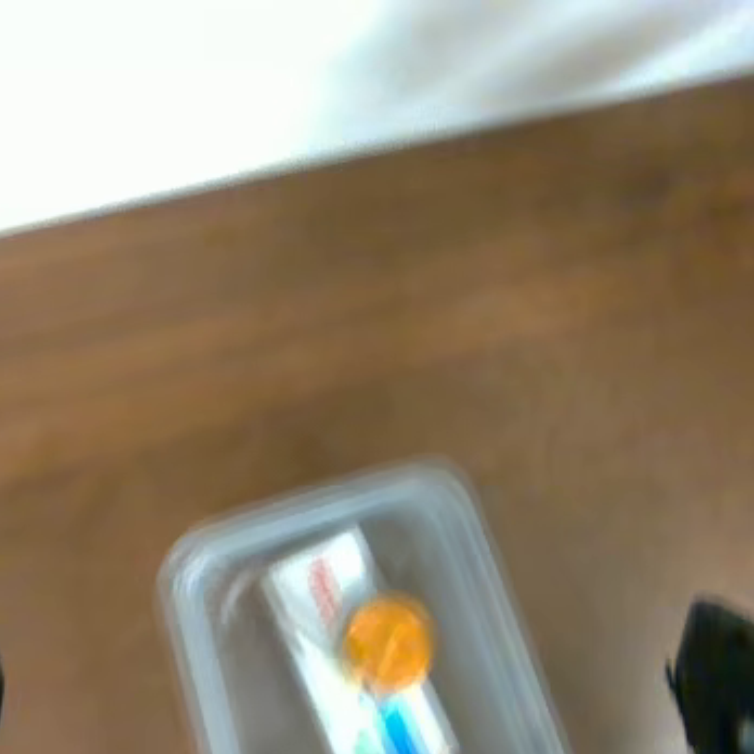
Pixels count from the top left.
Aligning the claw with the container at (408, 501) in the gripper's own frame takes 0.03 metres right and 0.11 metres down.
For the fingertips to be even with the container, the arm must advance 0.19 metres.
